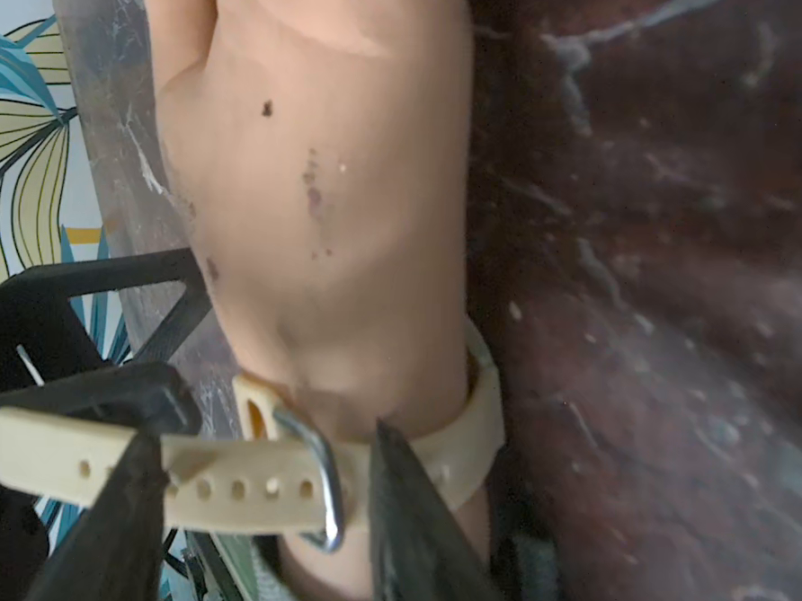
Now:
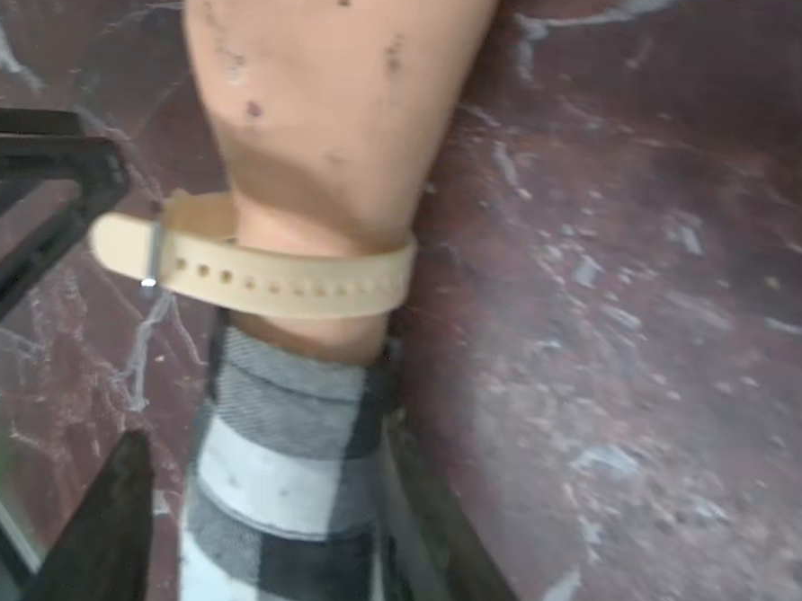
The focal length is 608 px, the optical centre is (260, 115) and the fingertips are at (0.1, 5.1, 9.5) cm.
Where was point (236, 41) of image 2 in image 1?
[186, 186]
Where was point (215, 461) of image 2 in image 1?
out of view
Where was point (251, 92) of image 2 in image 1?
[206, 248]
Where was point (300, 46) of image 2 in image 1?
[234, 183]
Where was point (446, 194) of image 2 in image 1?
[538, 321]
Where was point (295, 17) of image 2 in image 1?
[227, 144]
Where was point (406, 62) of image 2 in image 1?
[327, 189]
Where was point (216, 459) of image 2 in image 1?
out of view
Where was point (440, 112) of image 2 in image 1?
[444, 230]
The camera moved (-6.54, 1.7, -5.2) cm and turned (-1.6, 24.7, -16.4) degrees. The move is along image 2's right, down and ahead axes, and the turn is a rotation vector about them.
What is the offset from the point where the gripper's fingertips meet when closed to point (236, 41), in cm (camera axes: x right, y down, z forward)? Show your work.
Same point in image 1: (186, 186)
Lens distortion: small
Without the rotation = (186, 186) rotated by (1.6, -24.7, 16.4) degrees = (-129, 110)
Shift in x = -129 - 236 = -365 px
Pixels from centre = -129 - 260 = -389 px
Depth = (focal length * move right - pixels from centre * move ahead) / shift = (608 * (-6.54) - (-389) * (-5.2)) / (-365) = (-3976.32 - 2022.8) / (-365) = -5999.12 / (-365) = 16.4 cm
Right of the camera = (x - centre x) * depth / focal length = (236 - 260) * 16.4 / 608 = -0.6 cm
Down from the camera = (y - centre y) * depth / focal length = (41 - 115) * 16.4 / 608 = -2.0 cm
From the fingertips = (right, down, depth) - fingertips = (-0.6, -2.0, 16.4) - (0.1, 5.1, 9.5) = (-0.7, -7.1, 6.9) cm
If I closed now, would that point be between the fingertips? no
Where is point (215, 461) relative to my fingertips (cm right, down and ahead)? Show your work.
Same point in image 1: out of view, so can't triangulate
Depth ~ 16.2 cm
Right of the camera ~ -1.2 cm
Down from the camera ~ 8.6 cm
From the fingertips = (right, down, depth) - fingertips = (-1.2, 8.6, 16.2) - (0.1, 5.1, 9.5) = (-1.3, 3.5, 6.7) cm
If I closed now, would that point be between the fingertips? no
